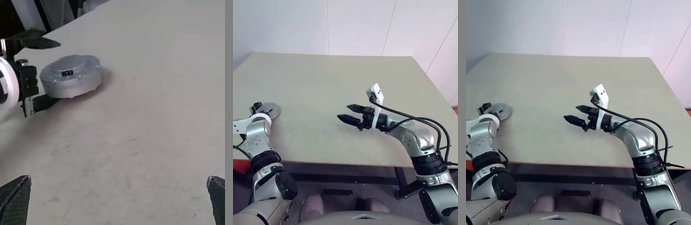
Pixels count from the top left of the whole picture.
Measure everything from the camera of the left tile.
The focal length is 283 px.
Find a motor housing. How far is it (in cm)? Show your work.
Pixel: (71, 77)
Endpoints: (42, 86), (101, 66)
Size in pixels = √((101 − 42)² + (86 − 66)²) = 62 px
Real size ≈ 8.4 cm
Distance = focal length × real size ÷ size in pixels = 283 × 8.4 ÷ 62 = 38.3 cm
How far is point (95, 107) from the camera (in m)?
0.37
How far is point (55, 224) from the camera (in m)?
0.24
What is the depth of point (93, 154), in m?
0.30
